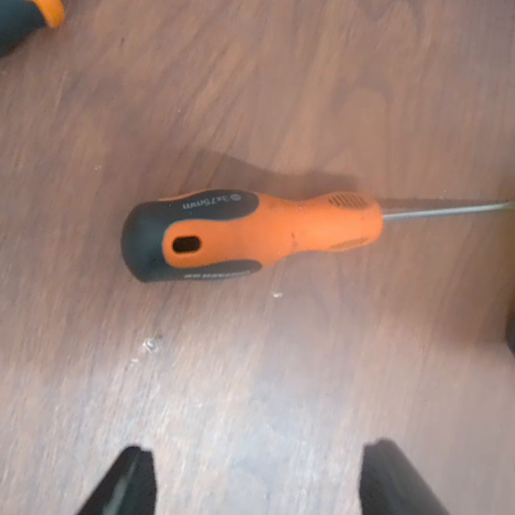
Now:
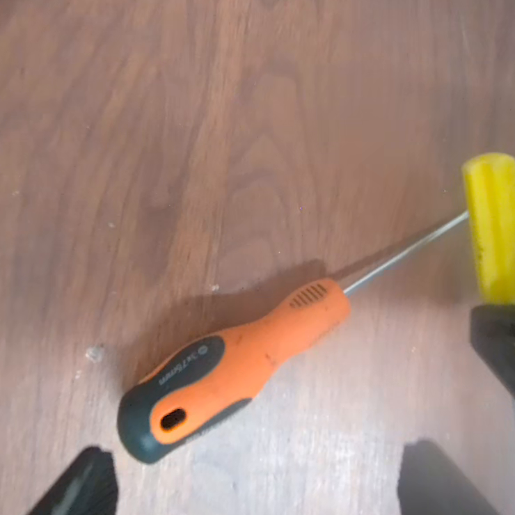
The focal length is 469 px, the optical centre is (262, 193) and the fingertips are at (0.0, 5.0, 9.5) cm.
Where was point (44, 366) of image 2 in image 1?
[101, 349]
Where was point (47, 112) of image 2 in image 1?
[141, 89]
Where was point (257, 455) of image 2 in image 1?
[293, 468]
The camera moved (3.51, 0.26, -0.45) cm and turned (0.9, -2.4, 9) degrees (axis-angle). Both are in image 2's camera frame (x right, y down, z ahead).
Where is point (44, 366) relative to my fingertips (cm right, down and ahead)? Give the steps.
Same point in image 1: (101, 349)
Lens distortion: small
Corrected for the turn = (101, 349) rotated by (-0.9, 2.4, -9) degrees = (148, 377)
Disparity in x = 148 - 44 = 104 px
Pixels from centre = 148 - 262 = -114 px
Depth = (focal length × move right - pixels from centre × move ahead) / disparity = (469 × 3.51 - (-114) × (-0.45)) / 104 = (1646.19 - 51.3) / 104 = 1594.89 / 104 = 15.3 cm
Right of the camera ≈ -7.1 cm
Down from the camera ≈ 5.3 cm
Offset = (right, down, depth) - fingertips = (-7.1, 5.3, 15.3) - (0.0, 5.0, 9.5) = (-7.1, 0.3, 5.8) cm
Between the fingers? no
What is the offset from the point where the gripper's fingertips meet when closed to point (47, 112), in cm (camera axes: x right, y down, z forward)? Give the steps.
Same point in image 1: (141, 89)
Lens distortion: small
Corrected for the turn = (141, 89) rotated by (-0.9, 2.4, -9) degrees = (148, 116)
Disparity in x = 148 - 47 = 101 px
Pixels from centre = 148 - 262 = -114 px
Depth = (focal length × move right - pixels from centre × move ahead) / disparity = (469 × 3.51 - (-114) × (-0.45)) / 101 = (1646.19 - 51.3) / 101 = 1594.89 / 101 = 15.8 cm
Right of the camera = (x - centre x) × depth / focal length = (47 - 262) × 15.8 / 469 = -7.2 cm
Down from the camera = (y - centre y) × depth / focal length = (112 - 193) × 15.8 / 469 = -2.7 cm
Offset = (right, down, depth) - fingertips = (-7.2, -2.7, 15.8) - (0.0, 5.0, 9.5) = (-7.2, -7.7, 6.3) cm
Between the fingers? no
